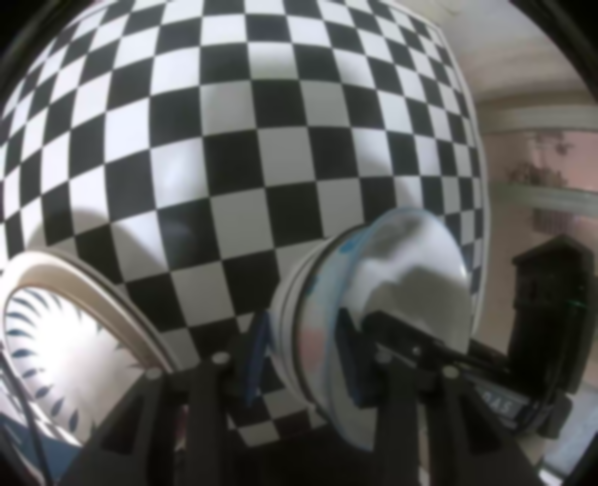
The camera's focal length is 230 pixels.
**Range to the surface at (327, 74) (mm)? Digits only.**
137

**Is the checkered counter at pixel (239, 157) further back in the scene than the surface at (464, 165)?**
No.

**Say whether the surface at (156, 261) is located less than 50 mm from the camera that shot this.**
No.

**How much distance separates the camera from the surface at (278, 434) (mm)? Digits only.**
193

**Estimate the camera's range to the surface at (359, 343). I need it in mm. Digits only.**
84

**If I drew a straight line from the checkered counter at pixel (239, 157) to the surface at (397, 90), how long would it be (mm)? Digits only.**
161

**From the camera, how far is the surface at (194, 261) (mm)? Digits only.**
135

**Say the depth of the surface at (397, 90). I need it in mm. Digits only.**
161

